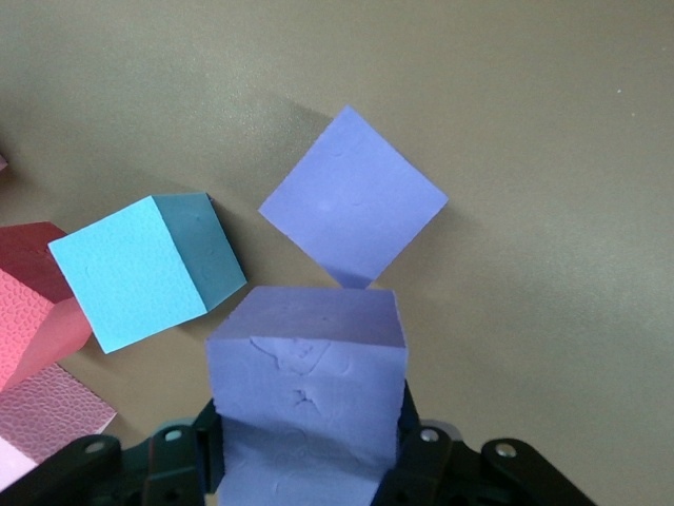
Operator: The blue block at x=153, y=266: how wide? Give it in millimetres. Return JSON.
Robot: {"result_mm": 80}
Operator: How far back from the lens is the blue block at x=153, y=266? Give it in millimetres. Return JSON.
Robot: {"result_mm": 190}
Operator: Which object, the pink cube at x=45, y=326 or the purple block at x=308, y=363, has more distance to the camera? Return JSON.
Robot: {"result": "pink cube"}
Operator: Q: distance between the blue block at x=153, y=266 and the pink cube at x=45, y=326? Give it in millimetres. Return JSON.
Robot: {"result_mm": 70}
